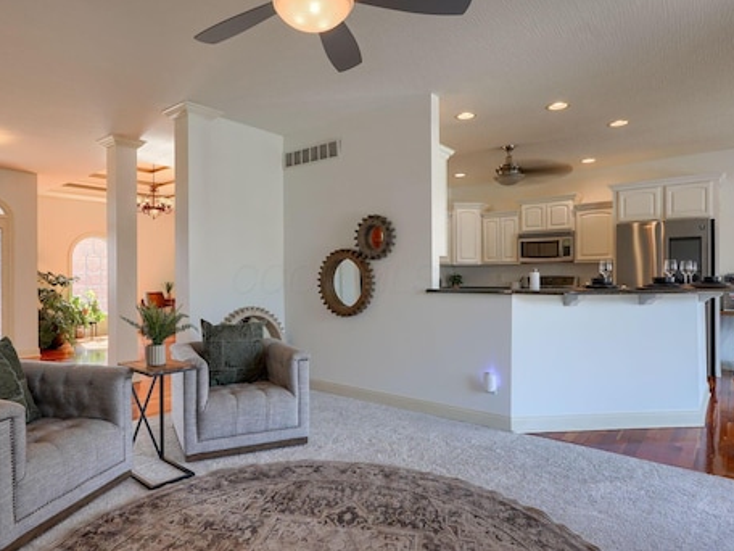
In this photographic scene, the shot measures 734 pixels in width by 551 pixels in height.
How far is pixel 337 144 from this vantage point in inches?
187

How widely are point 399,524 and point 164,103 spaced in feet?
12.8

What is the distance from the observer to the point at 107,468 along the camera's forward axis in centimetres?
242

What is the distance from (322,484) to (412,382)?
176cm

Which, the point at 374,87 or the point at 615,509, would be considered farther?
the point at 374,87

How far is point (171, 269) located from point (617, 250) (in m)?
9.14

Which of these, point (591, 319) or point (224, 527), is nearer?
point (224, 527)

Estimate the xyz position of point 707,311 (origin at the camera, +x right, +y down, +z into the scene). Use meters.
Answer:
(3.94, 0.42, 5.70)

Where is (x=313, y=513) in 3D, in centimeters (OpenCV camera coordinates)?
(-28, 120, 231)

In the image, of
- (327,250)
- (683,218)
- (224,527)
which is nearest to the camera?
(224,527)

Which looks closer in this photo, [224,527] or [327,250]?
[224,527]

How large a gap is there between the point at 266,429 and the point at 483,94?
3298 mm

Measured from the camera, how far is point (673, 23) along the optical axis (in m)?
3.05

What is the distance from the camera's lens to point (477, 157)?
628cm

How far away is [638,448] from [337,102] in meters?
3.66

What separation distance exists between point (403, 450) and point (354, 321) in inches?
65.0

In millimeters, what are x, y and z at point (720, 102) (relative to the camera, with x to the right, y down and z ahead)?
(3201, -1578, 4475)

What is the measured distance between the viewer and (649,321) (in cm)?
392

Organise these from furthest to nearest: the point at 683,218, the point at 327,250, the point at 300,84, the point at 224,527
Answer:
the point at 683,218 > the point at 327,250 > the point at 300,84 > the point at 224,527

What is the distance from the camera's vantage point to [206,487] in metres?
2.55

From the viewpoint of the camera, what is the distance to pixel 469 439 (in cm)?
350

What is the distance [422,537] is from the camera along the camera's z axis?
6.99 feet

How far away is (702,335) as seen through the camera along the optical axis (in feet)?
13.4
